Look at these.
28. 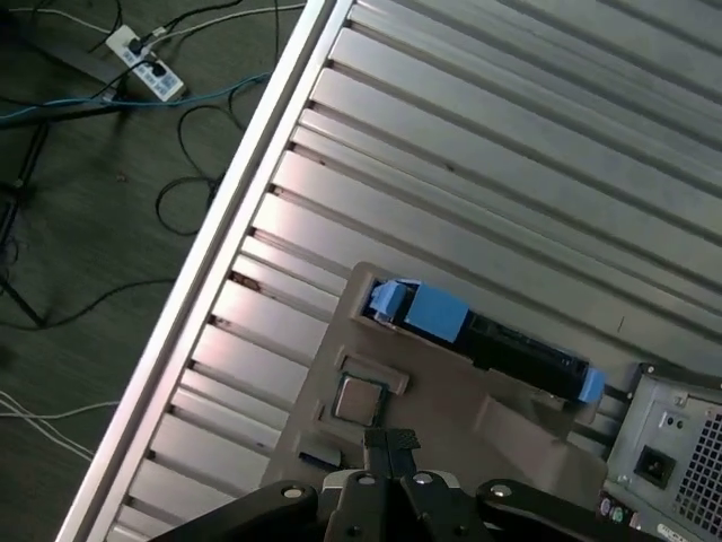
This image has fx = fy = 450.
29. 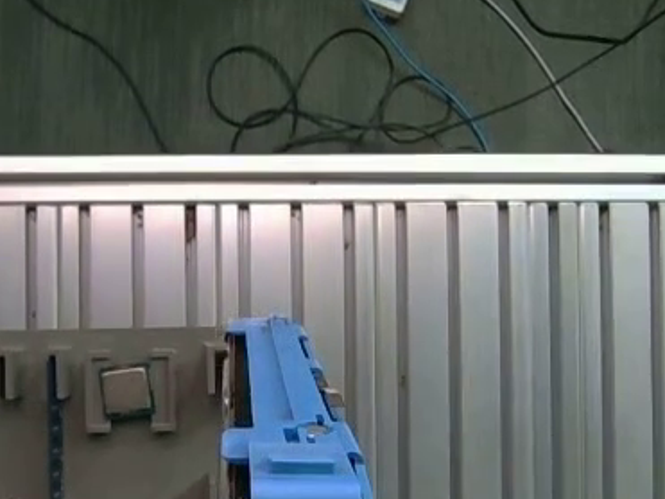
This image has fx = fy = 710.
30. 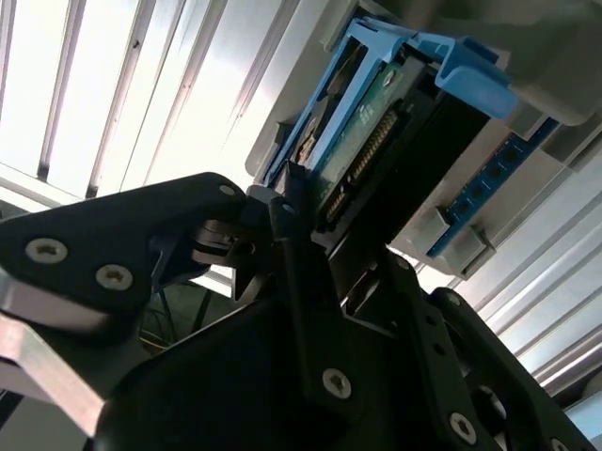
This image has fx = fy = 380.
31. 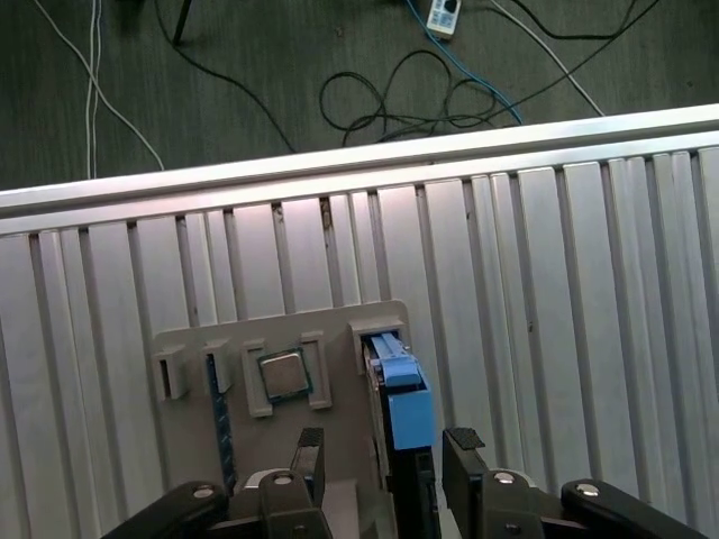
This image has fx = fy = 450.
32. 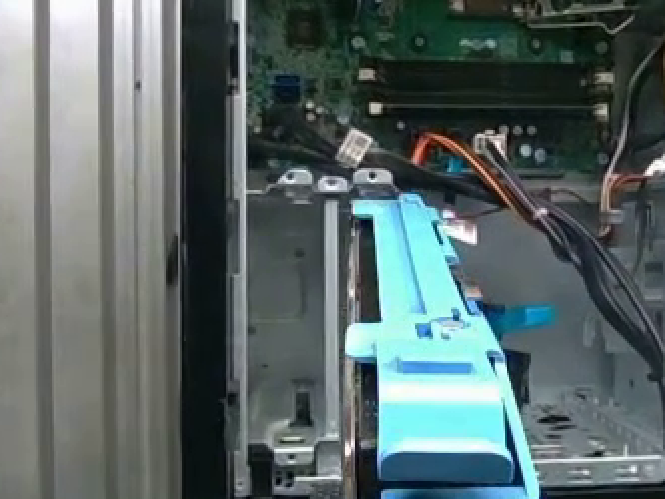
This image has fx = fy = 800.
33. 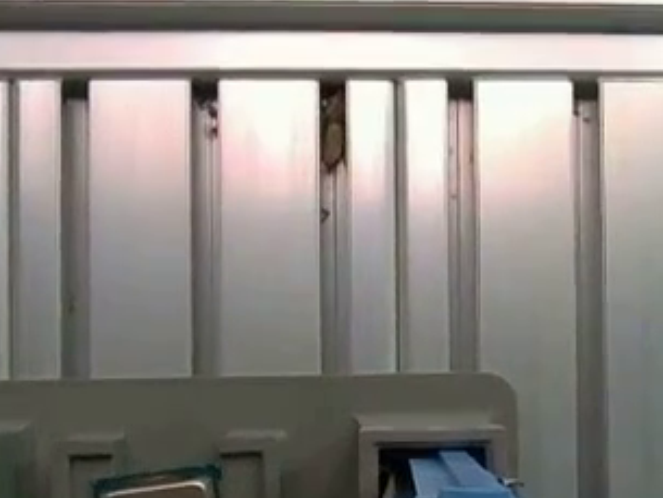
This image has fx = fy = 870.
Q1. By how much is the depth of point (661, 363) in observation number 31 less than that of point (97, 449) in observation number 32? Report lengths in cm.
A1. 13.1

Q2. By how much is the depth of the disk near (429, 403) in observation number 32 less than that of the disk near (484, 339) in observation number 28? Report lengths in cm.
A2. 11.1

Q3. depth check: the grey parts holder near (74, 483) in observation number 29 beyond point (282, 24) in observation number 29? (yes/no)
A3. no

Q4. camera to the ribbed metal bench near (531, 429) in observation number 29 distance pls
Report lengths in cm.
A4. 55.7

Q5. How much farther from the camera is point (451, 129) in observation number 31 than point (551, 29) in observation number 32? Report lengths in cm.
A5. 73.4

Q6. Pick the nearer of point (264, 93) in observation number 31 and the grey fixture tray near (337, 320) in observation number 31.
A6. grey fixture tray near (337, 320) in observation number 31

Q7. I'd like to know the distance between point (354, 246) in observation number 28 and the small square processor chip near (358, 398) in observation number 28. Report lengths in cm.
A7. 12.3

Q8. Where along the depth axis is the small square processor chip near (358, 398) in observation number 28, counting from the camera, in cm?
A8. 34.9

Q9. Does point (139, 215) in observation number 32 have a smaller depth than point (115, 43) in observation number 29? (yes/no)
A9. yes

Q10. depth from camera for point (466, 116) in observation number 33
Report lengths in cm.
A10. 28.0

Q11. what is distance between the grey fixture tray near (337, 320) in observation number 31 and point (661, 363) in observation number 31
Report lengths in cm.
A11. 28.1

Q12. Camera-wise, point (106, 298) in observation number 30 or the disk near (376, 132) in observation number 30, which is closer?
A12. point (106, 298) in observation number 30

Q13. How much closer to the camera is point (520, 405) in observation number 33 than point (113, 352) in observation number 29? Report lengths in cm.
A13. 24.0

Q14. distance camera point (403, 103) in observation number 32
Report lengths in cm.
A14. 48.1

